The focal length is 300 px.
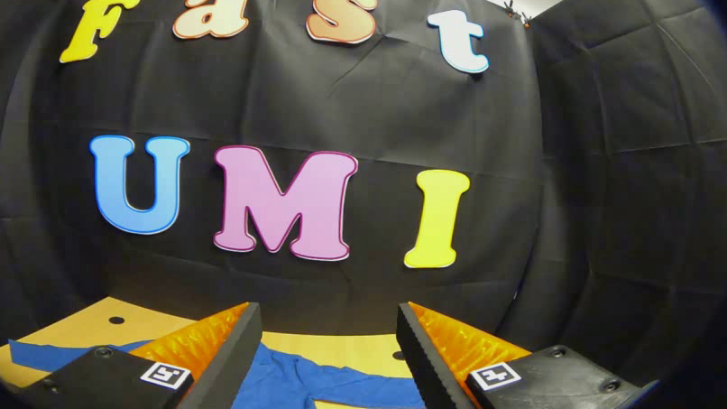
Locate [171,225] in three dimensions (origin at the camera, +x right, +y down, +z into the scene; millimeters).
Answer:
(-510, 76, 654)

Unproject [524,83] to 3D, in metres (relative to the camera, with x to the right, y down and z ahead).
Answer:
(0.627, -0.488, 0.879)

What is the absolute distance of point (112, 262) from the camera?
62.7 cm

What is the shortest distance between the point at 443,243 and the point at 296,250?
0.406 meters

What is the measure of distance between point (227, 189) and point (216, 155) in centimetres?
10.5

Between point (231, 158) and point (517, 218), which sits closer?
point (231, 158)

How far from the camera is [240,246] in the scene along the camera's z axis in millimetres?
697

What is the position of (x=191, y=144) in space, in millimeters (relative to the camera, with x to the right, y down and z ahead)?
(-450, -174, 647)

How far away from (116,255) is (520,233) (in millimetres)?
1287

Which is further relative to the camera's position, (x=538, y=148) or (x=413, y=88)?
(x=538, y=148)

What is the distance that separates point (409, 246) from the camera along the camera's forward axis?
2.559 feet

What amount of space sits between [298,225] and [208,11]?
79.1cm

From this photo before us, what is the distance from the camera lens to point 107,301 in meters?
0.669

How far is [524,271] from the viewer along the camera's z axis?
88.9 cm

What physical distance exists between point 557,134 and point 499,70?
336 mm

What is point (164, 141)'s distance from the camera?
0.623 m

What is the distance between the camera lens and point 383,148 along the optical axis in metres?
0.741

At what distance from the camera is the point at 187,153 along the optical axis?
0.646 metres

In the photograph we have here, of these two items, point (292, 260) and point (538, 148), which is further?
point (538, 148)

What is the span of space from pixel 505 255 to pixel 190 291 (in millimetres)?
977

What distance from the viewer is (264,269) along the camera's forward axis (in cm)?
72.2
